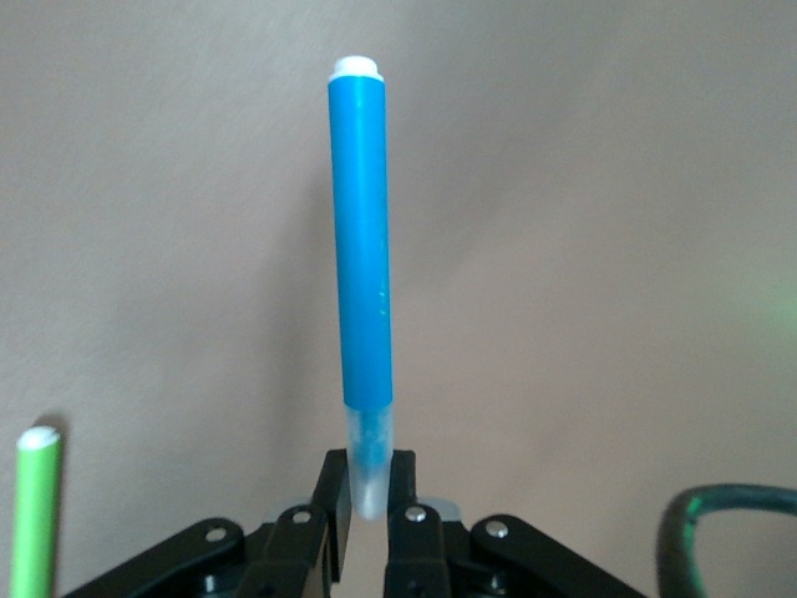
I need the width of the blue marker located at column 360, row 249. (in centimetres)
1.4 cm
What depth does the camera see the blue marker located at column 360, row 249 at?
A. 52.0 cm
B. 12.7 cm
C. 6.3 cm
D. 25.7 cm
B
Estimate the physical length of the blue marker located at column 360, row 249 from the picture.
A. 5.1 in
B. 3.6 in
A
